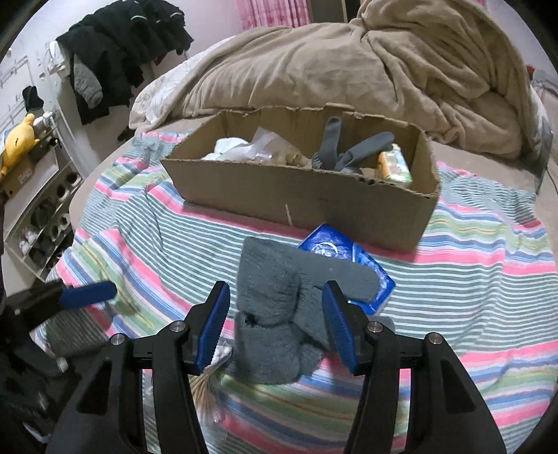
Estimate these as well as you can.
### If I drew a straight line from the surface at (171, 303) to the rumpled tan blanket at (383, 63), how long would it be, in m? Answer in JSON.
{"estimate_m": 0.528}

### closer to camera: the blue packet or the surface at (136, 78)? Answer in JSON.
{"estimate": "blue packet"}

